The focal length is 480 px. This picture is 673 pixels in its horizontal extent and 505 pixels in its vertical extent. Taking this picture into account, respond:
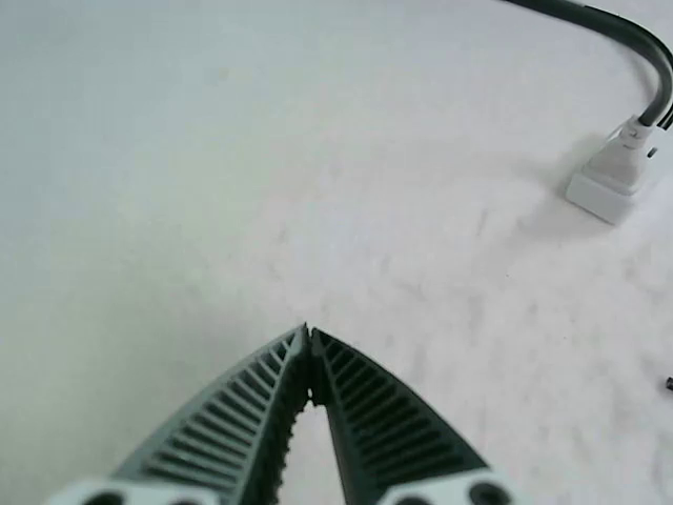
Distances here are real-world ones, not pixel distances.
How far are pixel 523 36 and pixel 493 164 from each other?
0.279 ft

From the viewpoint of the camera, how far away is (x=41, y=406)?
0.630 feet

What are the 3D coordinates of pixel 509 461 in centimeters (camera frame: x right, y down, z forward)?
(6.3, 7.3, 16.4)

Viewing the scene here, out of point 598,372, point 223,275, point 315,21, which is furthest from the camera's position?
point 315,21

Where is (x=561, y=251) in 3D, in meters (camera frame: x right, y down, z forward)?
(0.097, 0.002, 0.197)

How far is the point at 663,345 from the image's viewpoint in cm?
17.6

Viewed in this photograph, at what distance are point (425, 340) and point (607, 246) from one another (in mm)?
84

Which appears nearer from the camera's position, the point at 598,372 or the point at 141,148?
the point at 598,372

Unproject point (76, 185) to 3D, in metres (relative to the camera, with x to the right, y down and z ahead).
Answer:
(-0.127, -0.031, 0.245)

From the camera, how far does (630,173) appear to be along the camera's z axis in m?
0.191

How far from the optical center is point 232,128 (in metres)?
0.254

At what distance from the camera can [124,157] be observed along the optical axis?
0.252 metres

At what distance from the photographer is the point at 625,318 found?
182mm

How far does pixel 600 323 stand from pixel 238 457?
0.155m

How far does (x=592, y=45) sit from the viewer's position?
0.805 feet

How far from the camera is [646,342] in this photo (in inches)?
6.98

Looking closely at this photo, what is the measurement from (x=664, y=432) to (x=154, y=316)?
197 millimetres

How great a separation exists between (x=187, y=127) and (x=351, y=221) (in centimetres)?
10.9

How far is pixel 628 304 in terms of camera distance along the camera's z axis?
18.4 cm

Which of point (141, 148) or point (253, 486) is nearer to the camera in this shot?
point (253, 486)

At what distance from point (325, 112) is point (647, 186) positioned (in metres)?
0.151

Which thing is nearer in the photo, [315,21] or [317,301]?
[317,301]

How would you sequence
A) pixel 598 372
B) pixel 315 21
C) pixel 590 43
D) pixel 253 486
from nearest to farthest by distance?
pixel 253 486, pixel 598 372, pixel 590 43, pixel 315 21
